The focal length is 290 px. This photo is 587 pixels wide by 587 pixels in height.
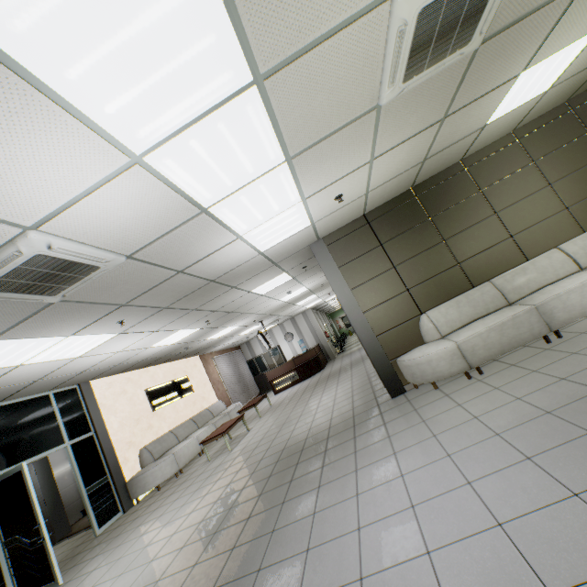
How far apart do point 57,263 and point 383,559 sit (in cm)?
355

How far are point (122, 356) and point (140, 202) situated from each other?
5764mm

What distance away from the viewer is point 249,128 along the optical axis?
7.61 ft

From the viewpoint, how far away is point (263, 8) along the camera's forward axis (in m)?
1.58

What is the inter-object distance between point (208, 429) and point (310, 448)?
241 inches

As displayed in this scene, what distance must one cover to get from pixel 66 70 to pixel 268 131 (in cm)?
138

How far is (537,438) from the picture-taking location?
2.50 metres

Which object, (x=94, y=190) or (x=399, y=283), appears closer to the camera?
(x=94, y=190)

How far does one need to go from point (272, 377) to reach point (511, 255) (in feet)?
37.9

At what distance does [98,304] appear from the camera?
12.8ft

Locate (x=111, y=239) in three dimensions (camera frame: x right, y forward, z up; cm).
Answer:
(-172, 278, 51)

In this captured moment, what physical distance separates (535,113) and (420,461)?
5.98m

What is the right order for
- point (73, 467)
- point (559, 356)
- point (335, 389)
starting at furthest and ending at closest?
point (335, 389) > point (73, 467) > point (559, 356)

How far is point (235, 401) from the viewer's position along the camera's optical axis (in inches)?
557

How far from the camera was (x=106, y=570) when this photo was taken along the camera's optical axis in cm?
427

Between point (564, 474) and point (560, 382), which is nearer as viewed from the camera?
point (564, 474)

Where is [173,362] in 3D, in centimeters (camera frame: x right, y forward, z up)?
(-469, 1149, -271)

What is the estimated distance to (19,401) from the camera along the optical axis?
618 centimetres

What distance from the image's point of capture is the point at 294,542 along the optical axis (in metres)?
2.77

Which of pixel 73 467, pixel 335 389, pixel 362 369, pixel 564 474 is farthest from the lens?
pixel 362 369

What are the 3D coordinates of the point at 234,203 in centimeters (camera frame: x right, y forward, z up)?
(-64, 320, 98)

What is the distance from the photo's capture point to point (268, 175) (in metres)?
3.02

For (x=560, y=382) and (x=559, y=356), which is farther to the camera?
(x=559, y=356)
